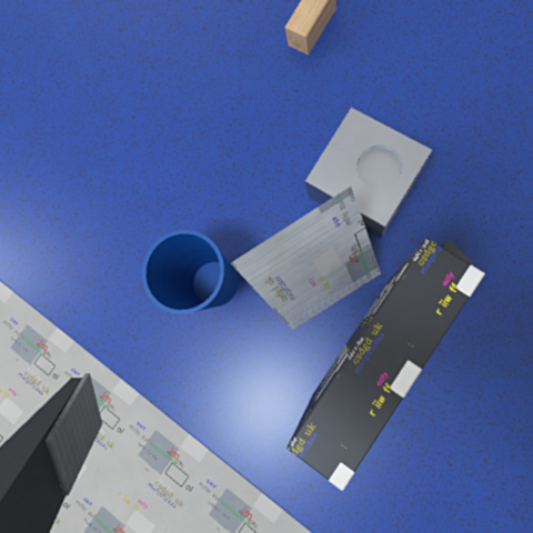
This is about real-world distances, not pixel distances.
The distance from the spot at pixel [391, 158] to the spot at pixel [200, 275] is 21 cm.
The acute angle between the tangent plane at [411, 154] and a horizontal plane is 0°.
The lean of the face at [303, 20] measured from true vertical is 90°.
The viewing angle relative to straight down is 12°.
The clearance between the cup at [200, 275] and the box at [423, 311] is 10 cm.
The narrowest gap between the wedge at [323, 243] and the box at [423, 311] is 1 cm.
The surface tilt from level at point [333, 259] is 67°.
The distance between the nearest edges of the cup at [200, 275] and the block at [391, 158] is 10 cm.
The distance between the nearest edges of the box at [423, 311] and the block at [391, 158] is 4 cm.
